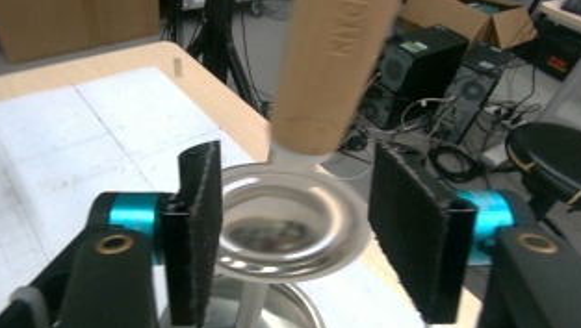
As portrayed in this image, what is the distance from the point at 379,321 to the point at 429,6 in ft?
7.966

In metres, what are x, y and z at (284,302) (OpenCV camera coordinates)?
(-0.006, 0.125, 0.366)

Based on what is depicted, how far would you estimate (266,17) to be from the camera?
2.511 m

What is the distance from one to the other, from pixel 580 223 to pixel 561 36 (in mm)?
1361

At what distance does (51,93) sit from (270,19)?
213.6 centimetres

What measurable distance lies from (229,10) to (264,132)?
0.950 metres

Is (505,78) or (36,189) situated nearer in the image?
(36,189)

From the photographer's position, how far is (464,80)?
159.0 cm

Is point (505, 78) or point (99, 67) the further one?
point (505, 78)

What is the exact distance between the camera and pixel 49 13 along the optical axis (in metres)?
1.585

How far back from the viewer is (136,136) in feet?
1.666

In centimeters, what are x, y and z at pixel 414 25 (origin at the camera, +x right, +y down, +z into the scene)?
(75.5, -85.5, 253.0)

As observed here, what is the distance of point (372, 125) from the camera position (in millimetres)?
1802

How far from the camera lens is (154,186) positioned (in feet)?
1.480

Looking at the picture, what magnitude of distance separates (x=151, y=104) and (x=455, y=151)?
1414mm

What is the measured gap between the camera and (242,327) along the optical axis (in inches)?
12.38

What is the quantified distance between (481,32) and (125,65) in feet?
6.955

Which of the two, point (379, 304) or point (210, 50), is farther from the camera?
point (210, 50)

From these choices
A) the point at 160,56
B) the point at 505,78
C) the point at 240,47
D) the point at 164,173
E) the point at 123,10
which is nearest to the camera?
the point at 164,173

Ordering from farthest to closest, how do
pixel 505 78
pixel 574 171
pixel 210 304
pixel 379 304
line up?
pixel 505 78 > pixel 574 171 > pixel 379 304 > pixel 210 304

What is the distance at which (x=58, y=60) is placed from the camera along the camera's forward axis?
5.596 feet

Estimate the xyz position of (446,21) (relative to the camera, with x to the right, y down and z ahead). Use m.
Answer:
(0.882, -0.817, 2.366)

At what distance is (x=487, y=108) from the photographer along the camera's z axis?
6.471ft
